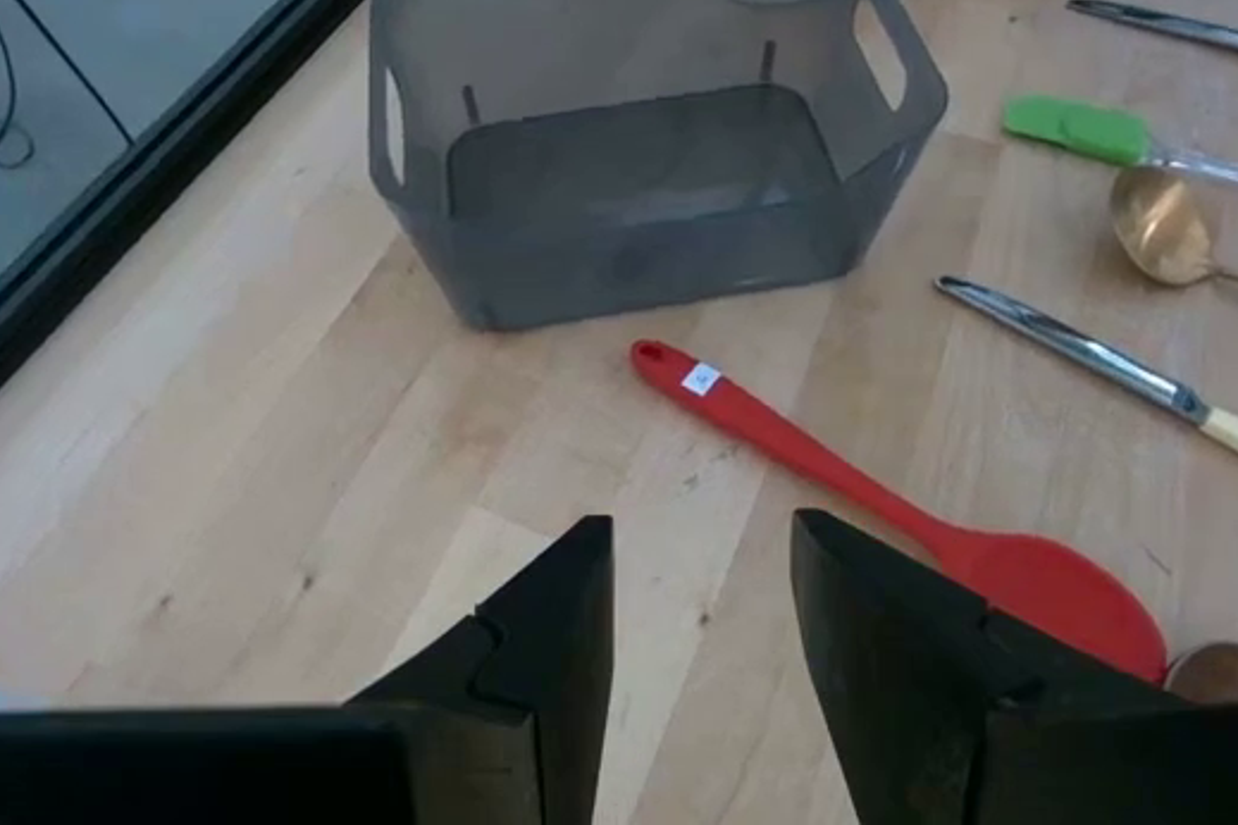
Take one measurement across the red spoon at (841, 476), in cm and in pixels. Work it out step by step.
Actual span ≈ 19.3 cm
Edge pixels: (635, 368), (1165, 647)
Span in the image = √((1165 − 635)² + (647 − 368)²) = 599 px
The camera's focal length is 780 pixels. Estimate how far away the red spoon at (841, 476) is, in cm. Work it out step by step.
Depth = focal length × actual span / span in the image = 780 × 19.3 / 599 = 25.1 cm
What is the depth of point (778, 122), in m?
0.363
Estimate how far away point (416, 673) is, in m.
0.063
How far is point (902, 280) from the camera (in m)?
0.318
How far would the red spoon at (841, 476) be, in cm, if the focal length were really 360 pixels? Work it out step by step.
Depth = focal length × actual span / span in the image = 360 × 19.3 / 599 = 11.6 cm
